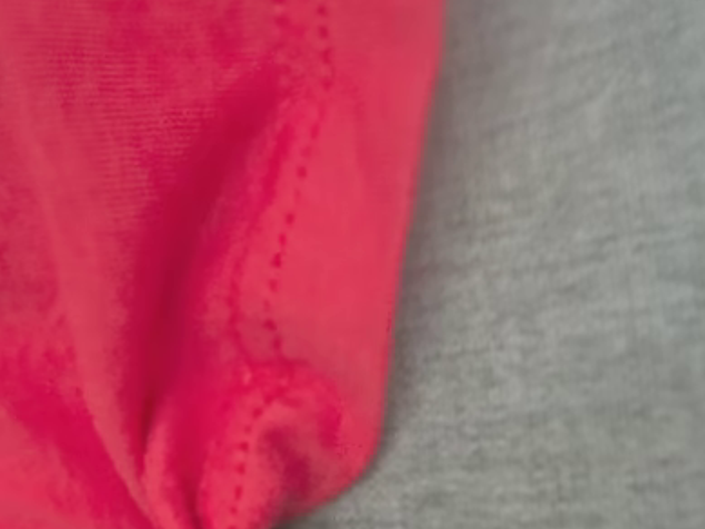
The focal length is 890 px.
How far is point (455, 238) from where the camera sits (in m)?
0.087

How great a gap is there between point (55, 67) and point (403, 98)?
33 mm

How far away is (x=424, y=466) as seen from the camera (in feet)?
0.269

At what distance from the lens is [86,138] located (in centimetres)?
8.9

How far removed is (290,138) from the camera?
0.302ft

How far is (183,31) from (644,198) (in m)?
0.045

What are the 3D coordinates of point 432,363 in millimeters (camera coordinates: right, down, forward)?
(7, 9, 85)

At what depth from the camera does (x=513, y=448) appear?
81 mm

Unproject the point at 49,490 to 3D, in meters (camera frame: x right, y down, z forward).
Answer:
(-0.034, 0.025, 0.096)

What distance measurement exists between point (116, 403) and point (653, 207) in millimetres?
52

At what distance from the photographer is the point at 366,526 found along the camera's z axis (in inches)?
3.31

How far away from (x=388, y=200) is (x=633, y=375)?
0.027 metres

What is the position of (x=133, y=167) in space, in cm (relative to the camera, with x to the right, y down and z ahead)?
(-2.2, -0.9, 9.0)

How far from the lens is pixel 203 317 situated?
91 mm

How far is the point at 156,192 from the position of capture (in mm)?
90

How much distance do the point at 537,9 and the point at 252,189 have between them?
0.030 m

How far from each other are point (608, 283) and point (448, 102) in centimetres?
2.4

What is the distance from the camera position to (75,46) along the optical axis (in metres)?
0.090

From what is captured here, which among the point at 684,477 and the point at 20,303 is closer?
the point at 684,477
